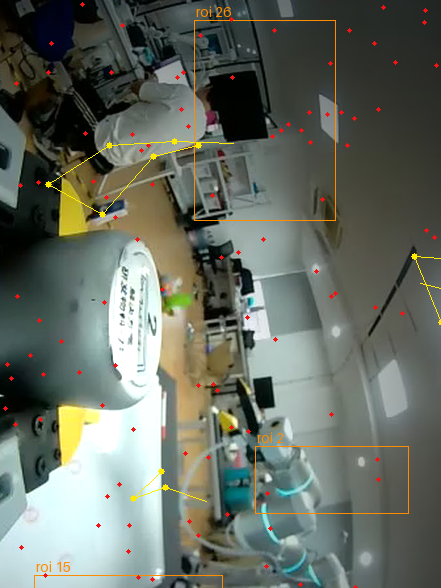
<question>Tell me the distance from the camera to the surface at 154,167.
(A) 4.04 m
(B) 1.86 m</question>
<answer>(A)</answer>
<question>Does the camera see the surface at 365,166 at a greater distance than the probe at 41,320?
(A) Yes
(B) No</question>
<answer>(A)</answer>
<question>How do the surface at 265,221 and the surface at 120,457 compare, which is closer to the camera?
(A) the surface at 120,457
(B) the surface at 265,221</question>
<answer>(A)</answer>
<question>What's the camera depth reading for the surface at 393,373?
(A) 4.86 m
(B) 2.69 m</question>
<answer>(B)</answer>
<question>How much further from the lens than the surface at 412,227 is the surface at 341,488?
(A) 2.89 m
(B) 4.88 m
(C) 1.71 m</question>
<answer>(C)</answer>
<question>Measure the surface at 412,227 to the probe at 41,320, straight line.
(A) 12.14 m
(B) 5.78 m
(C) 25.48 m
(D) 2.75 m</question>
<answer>(D)</answer>
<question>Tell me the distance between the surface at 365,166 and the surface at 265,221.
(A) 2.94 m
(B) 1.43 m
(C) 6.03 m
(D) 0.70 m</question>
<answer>(A)</answer>
